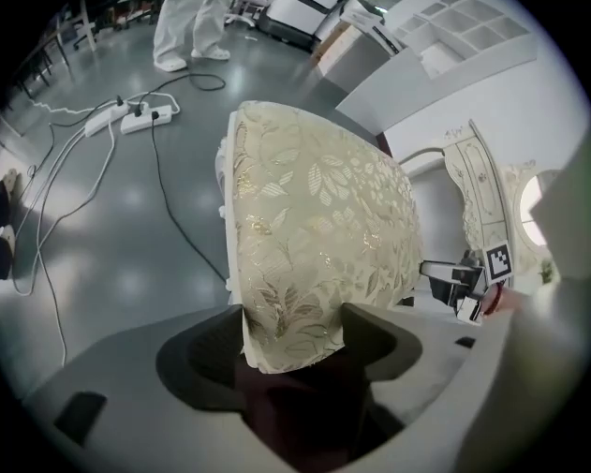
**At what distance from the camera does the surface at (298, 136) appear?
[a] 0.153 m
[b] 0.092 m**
[b]

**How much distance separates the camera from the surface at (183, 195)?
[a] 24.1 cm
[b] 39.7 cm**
[b]

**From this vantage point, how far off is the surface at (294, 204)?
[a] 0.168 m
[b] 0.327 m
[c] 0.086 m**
[c]

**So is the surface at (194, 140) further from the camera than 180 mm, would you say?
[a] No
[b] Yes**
[b]

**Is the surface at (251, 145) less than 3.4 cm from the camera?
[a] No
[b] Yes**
[a]

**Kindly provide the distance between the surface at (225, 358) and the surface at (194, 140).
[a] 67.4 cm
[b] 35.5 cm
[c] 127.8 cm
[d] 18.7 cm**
[a]

